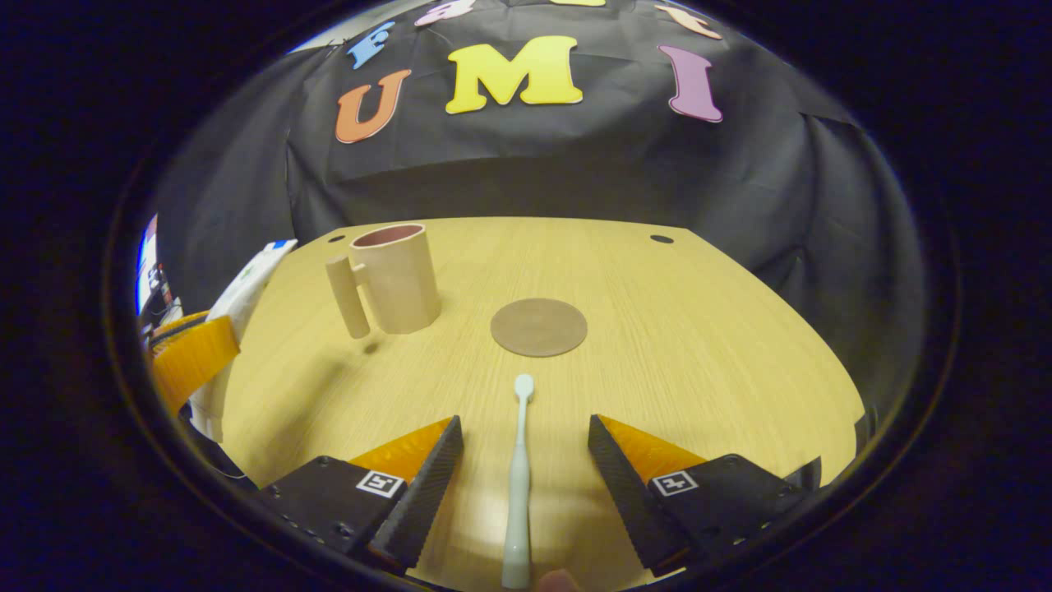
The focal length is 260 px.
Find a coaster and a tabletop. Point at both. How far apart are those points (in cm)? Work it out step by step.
Coaster: pixel (538, 326), depth ≈ 24.7 cm
Tabletop: pixel (699, 344), depth ≈ 21.2 cm
Difference across the image ≈ 15.9 cm
Depth difference = 24.7 - 21.2 = 3.5 cm
Straight-line distance = √(difference across the image² + depth difference²) = √(15.9² + 3.5²) = 16.3 cm
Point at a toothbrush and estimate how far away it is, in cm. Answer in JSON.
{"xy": [519, 485], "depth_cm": 10.7}
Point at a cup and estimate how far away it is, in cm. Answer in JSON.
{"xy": [396, 279], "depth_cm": 19.6}
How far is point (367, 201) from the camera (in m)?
0.642
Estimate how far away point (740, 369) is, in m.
0.176
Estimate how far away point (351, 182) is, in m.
0.606
